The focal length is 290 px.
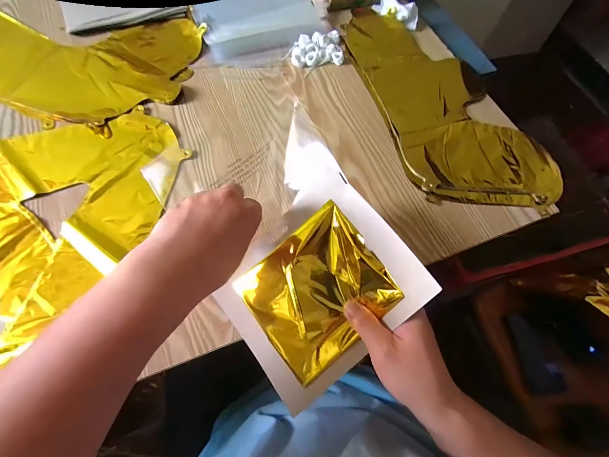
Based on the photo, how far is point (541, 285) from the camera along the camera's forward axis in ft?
2.22

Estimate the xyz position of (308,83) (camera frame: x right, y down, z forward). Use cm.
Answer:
(0.6, -23.5, 46.9)

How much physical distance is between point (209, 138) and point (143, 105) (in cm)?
11.7

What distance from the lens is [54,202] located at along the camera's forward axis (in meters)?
0.35

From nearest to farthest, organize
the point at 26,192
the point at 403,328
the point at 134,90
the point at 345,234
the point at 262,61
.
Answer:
the point at 403,328 → the point at 345,234 → the point at 26,192 → the point at 134,90 → the point at 262,61

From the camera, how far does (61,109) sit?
411mm

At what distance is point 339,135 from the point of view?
0.42 m

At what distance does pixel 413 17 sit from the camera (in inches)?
20.97

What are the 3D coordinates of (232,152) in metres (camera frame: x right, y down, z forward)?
(-0.101, -0.106, 0.403)

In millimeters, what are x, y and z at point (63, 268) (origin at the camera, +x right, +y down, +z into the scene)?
(-269, 45, 322)

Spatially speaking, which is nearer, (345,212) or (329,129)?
(345,212)

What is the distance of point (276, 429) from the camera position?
31.7cm

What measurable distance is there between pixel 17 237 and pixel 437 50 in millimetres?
706

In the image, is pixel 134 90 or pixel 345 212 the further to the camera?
pixel 134 90

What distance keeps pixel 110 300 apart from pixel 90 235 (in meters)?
0.22

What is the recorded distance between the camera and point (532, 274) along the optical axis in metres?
0.69

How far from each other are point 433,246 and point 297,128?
0.714 feet

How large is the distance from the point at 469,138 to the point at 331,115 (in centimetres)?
20.6

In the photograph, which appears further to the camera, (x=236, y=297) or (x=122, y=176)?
(x=122, y=176)

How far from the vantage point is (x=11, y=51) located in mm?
460

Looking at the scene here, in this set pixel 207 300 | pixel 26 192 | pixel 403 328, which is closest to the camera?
pixel 403 328

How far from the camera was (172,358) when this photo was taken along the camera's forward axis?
0.29m

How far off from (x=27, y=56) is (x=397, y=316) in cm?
66.2
